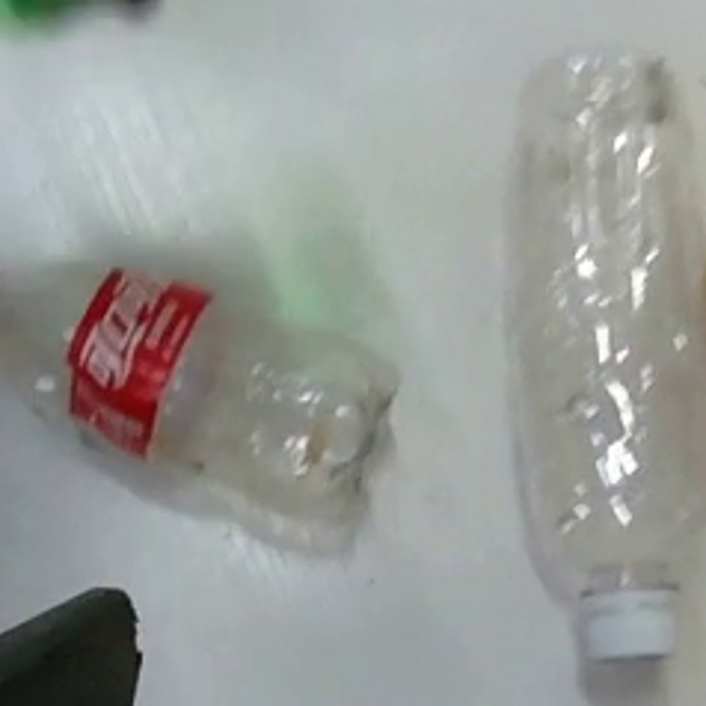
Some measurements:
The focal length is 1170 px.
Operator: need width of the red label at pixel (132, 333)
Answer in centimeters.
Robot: about 3.1 centimeters
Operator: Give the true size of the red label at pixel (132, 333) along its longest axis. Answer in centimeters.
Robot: about 4.9 centimeters
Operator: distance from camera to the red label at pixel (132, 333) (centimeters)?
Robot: about 35.1 centimeters
